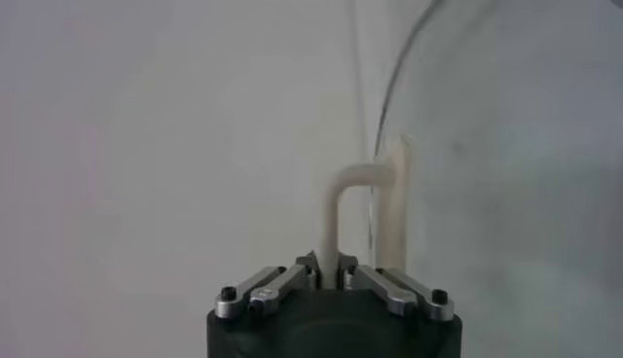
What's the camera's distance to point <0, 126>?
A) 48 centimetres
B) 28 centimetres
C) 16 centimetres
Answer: A)
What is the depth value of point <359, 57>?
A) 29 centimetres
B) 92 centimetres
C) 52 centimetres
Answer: C)
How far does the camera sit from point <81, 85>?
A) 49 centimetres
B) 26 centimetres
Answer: A)
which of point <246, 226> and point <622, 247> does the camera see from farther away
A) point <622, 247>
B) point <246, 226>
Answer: B)
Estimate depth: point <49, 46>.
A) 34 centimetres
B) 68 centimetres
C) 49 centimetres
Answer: C)
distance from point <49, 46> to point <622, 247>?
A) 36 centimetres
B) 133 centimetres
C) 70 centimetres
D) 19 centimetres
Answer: C)
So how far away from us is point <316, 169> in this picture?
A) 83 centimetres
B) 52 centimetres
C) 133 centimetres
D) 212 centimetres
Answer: B)
